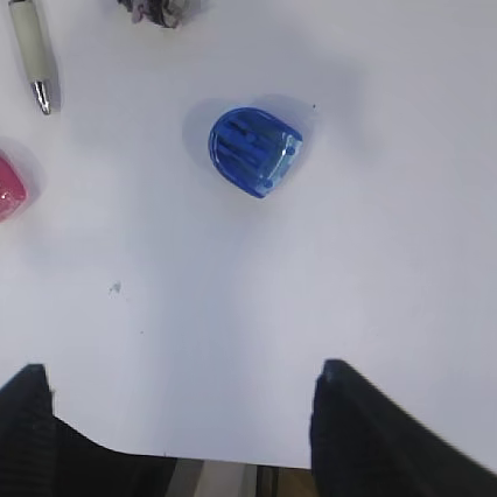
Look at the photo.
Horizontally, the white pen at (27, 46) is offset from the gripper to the left.
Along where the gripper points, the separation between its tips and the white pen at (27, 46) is 20.3 centimeters.
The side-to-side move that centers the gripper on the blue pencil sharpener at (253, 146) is 3.8 centimeters to the right.
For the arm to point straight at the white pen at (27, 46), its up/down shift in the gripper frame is 5.1 centimeters up.
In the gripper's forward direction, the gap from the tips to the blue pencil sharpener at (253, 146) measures 16.4 centimeters.
